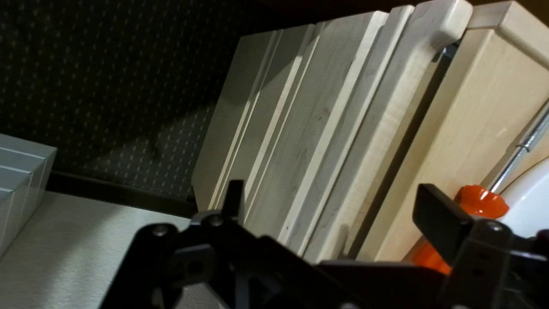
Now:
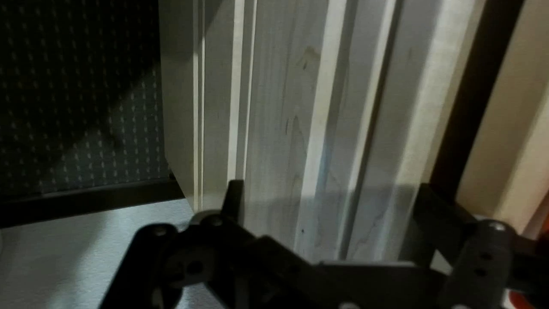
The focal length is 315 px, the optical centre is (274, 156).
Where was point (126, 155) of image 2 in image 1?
[160, 167]
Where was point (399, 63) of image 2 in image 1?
[367, 122]
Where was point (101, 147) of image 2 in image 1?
[143, 154]
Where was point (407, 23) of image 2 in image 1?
[375, 103]
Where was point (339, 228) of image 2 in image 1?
[311, 221]
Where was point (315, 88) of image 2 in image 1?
[322, 132]
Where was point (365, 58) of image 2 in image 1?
[352, 118]
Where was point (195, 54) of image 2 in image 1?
[249, 101]
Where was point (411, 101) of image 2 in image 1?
[367, 143]
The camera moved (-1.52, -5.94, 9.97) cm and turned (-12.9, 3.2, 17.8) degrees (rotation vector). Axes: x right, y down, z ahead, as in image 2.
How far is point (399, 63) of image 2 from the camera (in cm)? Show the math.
In image 1: (367, 122)
Lens distortion: small
Corrected for the turn = (367, 122) rotated by (12.9, -3.2, -17.8) degrees = (327, 23)
Parallax in x = 327 - 399 = -72 px
Pixels from centre = 327 - 274 = 53 px
Depth = (focal length × move right - pixels from centre × move ahead) / parallax = (315 × (-1.52) - 53 × 9.97) / (-72) = (-478.8 - 528.41) / (-72) = -1007.21 / (-72) = 14.0 cm
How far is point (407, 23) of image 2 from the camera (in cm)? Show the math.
In image 1: (375, 103)
Lens distortion: small
Corrected for the turn = (375, 103) rotated by (12.9, -3.2, -17.8) degrees = (330, 0)
Parallax in x = 330 - 407 = -77 px
Pixels from centre = 330 - 274 = 56 px
Depth = (focal length × move right - pixels from centre × move ahead) / parallax = (315 × (-1.52) - 56 × 9.97) / (-77) = (-478.8 - 558.32) / (-77) = -1037.12 / (-77) = 13.5 cm
